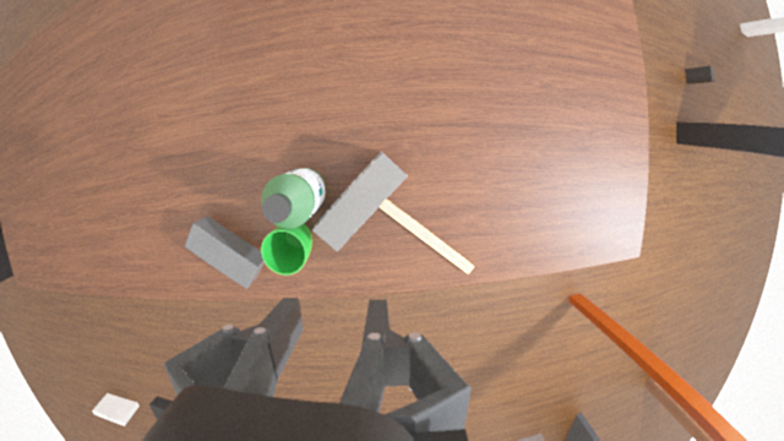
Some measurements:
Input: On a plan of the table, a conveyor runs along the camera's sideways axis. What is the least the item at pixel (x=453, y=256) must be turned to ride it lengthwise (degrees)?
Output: 38
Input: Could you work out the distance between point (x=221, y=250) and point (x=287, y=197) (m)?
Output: 0.184
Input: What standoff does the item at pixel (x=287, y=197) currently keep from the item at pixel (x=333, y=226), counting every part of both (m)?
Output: 0.013
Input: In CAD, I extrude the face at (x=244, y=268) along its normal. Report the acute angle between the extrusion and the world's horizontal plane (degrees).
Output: 89
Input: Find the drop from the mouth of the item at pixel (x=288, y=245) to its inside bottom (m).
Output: 0.081
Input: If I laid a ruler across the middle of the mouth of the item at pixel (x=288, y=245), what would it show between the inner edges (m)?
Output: 0.058
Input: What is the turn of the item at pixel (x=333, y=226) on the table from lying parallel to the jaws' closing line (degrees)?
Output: 46
